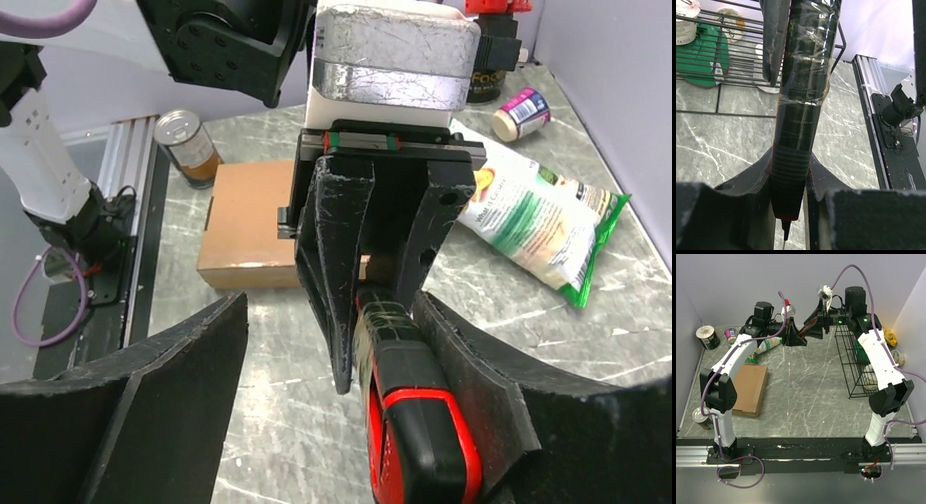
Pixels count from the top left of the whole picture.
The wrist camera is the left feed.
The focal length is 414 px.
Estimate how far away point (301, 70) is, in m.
0.75
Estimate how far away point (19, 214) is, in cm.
70.3
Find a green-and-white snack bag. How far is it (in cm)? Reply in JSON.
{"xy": [536, 226], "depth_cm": 50.1}
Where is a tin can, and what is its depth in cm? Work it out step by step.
Pixel: (189, 140)
Edge pixels: (172, 159), (208, 135)
Size in the image = √((208 - 172)² + (159 - 135)²) = 43 px
True size ≈ 6.6 cm
Distance = focal length × true size / size in the image = 414 × 6.6 / 43 = 63.5 cm
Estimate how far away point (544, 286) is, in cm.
54.6
